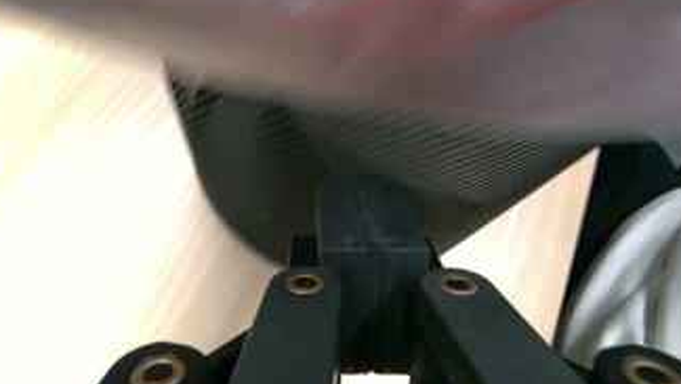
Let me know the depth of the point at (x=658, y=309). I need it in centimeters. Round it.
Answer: Approximately 30 cm
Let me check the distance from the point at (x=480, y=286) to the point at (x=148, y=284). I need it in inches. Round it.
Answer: Approximately 8 in
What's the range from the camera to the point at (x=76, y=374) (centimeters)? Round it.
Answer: Approximately 22 cm
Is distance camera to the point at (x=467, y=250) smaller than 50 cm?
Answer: Yes
